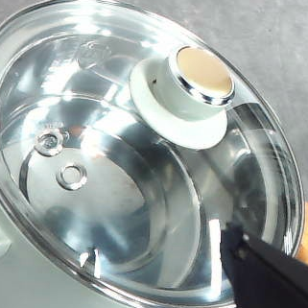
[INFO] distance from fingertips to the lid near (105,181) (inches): 10.7
